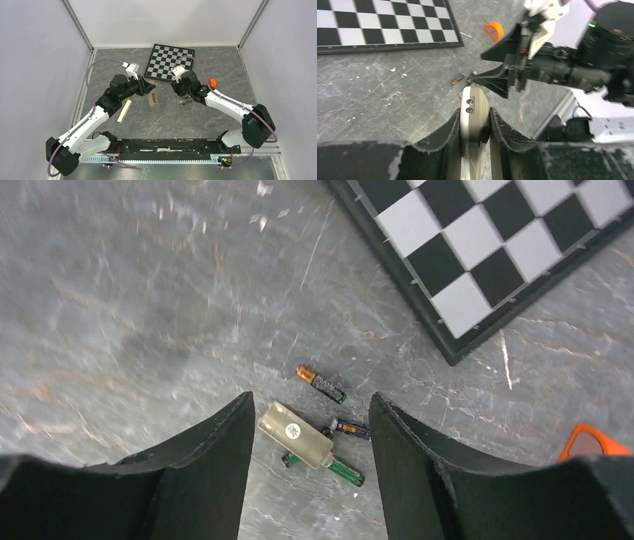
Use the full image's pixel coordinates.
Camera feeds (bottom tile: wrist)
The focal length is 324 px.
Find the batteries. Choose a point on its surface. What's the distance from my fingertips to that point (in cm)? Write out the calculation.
Where the fingertips would meet: at (311, 397), depth: about 15.0 cm
Batteries: at (321, 384), depth: about 24.9 cm
Ahead = object depth - fingertip depth = 24.9 - 15.0 = 9.9 cm
Right of the fingertips: about 0.7 cm
Down from the fingertips: about 0.1 cm
Straight-line distance = sqrt(ahead^2 + right^2 + down^2) = sqrt(9.9^2 + 0.7^2 + 0.1^2) = 9.9 cm
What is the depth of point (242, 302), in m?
0.241
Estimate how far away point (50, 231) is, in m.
0.222
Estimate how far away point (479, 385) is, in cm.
26.8
